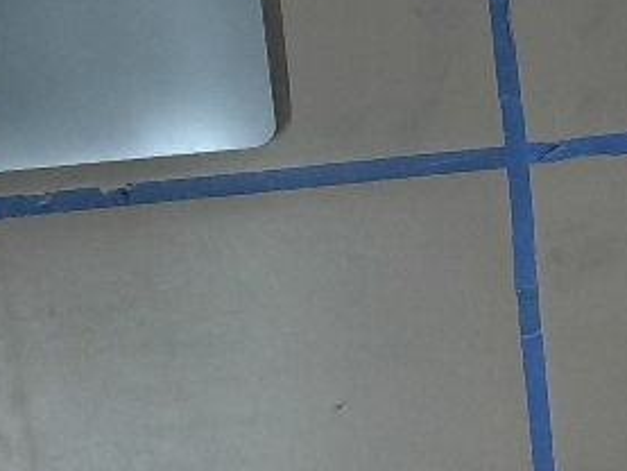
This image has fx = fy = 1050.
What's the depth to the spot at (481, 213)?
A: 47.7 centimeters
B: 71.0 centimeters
A: 47.7 centimeters
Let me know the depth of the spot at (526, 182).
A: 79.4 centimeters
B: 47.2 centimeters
B: 47.2 centimeters
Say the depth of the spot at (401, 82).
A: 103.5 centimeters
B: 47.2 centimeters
B: 47.2 centimeters
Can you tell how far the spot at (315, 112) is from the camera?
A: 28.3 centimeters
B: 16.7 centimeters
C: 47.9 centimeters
C: 47.9 centimeters
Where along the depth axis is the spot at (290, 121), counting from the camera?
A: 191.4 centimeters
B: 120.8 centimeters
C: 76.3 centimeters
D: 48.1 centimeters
D: 48.1 centimeters
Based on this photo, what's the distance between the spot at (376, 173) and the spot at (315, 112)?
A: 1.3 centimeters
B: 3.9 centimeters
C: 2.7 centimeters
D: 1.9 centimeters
B: 3.9 centimeters
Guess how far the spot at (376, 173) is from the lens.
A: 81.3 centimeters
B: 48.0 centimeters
B: 48.0 centimeters
